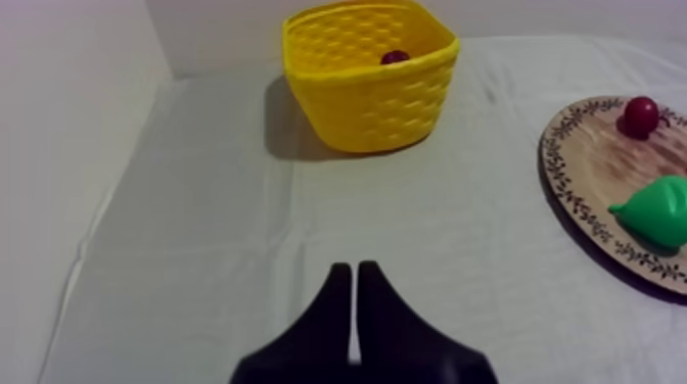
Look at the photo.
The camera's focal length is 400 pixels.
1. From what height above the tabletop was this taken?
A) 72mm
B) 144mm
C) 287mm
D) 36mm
C
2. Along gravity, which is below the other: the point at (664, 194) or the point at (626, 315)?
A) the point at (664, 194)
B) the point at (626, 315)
B
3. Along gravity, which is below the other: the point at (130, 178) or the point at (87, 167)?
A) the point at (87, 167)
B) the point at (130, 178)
B
